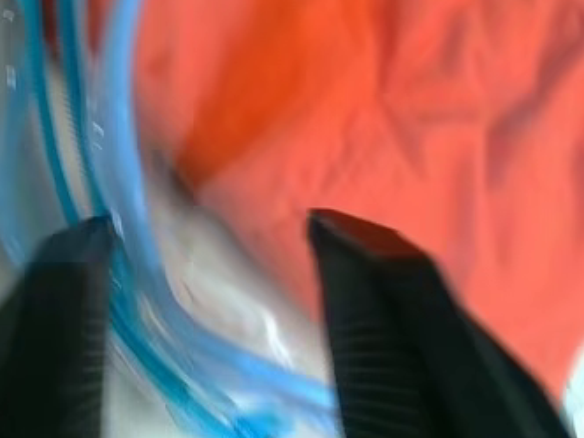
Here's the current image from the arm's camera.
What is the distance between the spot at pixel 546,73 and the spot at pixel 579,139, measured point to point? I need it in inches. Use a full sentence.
The spot at pixel 579,139 lies at a distance from the spot at pixel 546,73 of about 0.8 in.
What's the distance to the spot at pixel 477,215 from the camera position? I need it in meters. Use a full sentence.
In camera coordinates, the spot at pixel 477,215 has a depth of 0.166 m.
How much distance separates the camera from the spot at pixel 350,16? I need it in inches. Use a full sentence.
From the viewpoint of this photo, the spot at pixel 350,16 is 5.8 in away.
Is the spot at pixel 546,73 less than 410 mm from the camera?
yes
